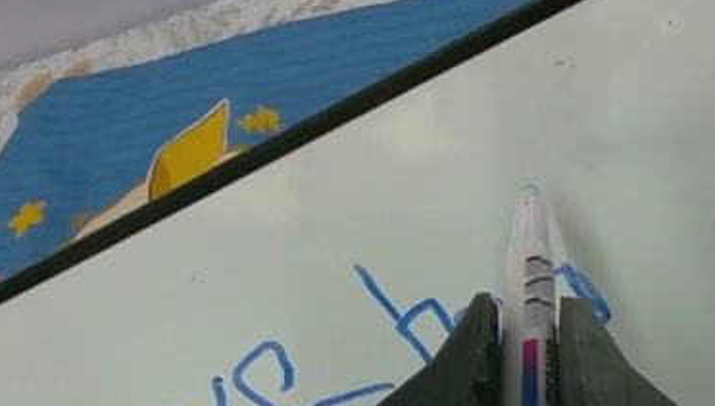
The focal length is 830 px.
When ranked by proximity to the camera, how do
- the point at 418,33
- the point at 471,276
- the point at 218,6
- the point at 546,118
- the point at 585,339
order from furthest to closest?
the point at 218,6, the point at 418,33, the point at 471,276, the point at 546,118, the point at 585,339

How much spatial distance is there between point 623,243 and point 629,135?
1.22 inches

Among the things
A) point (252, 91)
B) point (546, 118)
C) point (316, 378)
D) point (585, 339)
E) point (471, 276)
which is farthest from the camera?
point (252, 91)

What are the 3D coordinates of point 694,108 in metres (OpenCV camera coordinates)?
(0.088, -0.025, 0.205)

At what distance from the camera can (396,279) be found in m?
0.241

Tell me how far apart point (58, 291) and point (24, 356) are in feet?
0.086

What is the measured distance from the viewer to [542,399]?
0.114m

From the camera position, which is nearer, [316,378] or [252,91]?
[316,378]

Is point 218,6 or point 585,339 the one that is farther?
point 218,6

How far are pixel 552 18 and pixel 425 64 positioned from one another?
1.38 inches

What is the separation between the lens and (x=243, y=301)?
256 mm

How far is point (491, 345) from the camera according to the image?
0.389 ft

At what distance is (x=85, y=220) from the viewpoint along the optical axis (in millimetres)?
582

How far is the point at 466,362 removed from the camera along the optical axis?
109 mm

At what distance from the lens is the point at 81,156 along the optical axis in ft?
2.026

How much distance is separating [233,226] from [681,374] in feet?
0.448

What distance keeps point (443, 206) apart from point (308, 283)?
1.84 inches

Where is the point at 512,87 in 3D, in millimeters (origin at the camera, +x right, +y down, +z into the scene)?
(41, -30, 215)

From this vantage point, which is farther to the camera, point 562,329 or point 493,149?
point 493,149

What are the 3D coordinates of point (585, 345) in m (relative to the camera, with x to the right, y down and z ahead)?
(0.032, 0.020, 0.114)

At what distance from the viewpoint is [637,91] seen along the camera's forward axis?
0.207 meters

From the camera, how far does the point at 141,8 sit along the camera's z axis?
2.300 ft

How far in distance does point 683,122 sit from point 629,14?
0.032m
